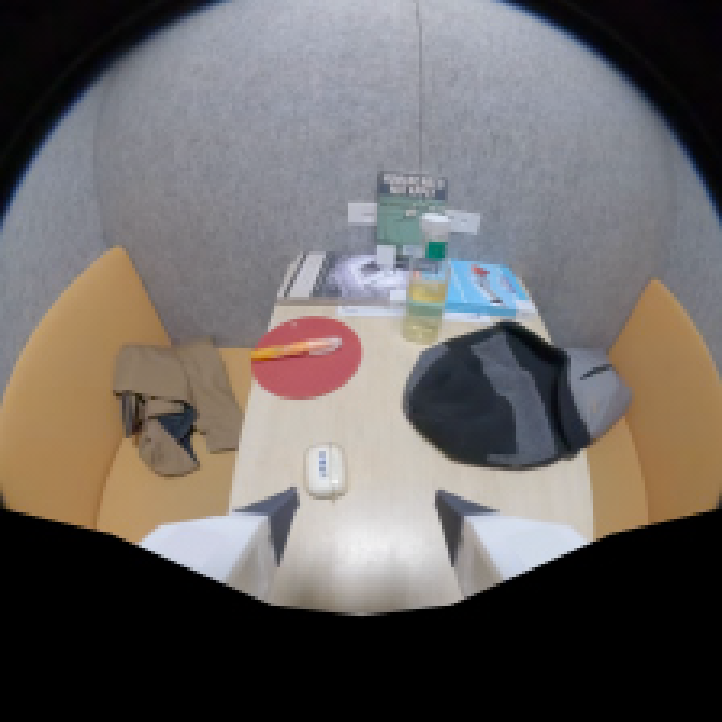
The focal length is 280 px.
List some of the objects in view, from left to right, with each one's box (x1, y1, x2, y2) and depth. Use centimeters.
brown cloth: [113, 338, 242, 477], 58.8 cm
red round mat: [251, 316, 361, 400], 39.7 cm
orange pen: [251, 338, 342, 361], 41.8 cm
gray magazine: [277, 251, 409, 306], 54.6 cm
green book: [377, 171, 448, 258], 49.2 cm
clear plastic bottle: [403, 213, 451, 345], 37.2 cm
black and gray cap: [403, 322, 632, 467], 34.6 cm
blue book: [445, 258, 535, 319], 52.7 cm

